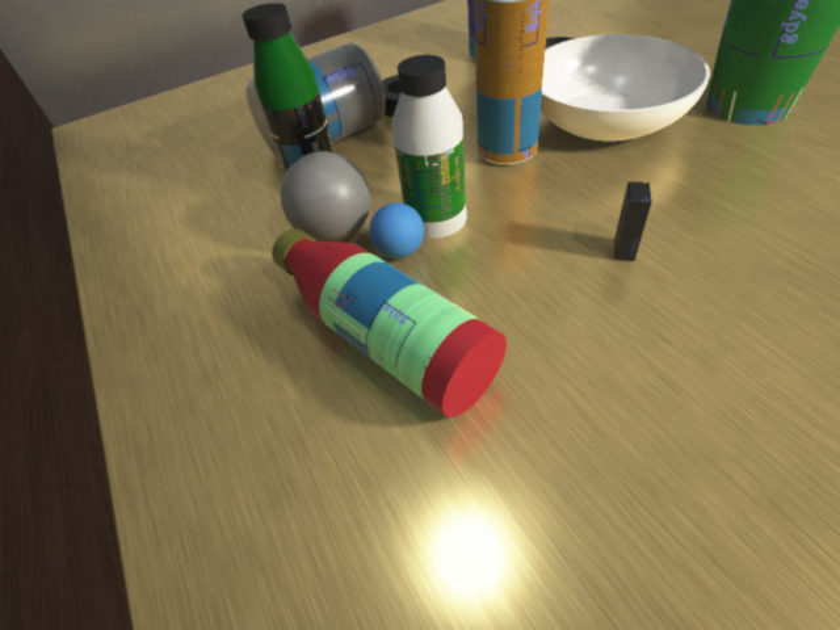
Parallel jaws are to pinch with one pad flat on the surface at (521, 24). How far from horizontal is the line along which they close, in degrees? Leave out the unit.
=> 0
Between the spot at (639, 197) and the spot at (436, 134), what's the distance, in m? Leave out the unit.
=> 0.134
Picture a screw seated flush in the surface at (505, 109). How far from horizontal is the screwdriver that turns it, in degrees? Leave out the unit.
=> 0
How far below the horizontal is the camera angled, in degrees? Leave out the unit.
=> 48
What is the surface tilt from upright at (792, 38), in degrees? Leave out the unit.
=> 3
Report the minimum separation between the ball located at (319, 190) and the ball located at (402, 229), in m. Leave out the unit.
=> 0.008
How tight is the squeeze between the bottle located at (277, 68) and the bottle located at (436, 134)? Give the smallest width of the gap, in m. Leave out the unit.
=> 0.070
